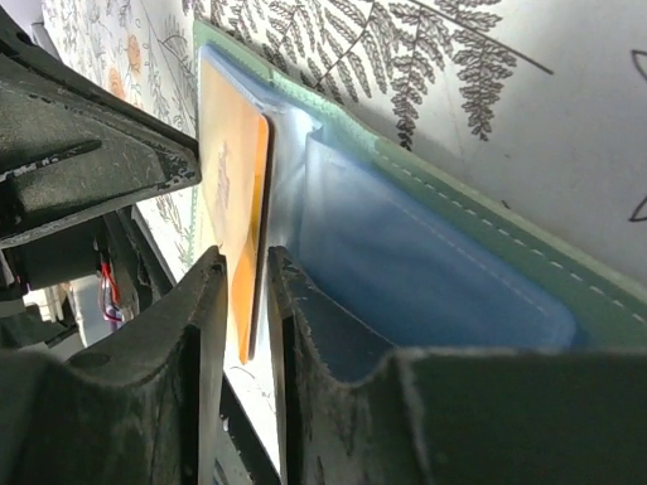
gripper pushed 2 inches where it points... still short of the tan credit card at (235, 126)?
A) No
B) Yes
A
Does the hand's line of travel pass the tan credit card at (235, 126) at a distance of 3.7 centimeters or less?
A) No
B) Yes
B
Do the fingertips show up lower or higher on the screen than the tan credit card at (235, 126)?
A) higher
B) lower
B
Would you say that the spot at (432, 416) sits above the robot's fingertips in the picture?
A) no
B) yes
A
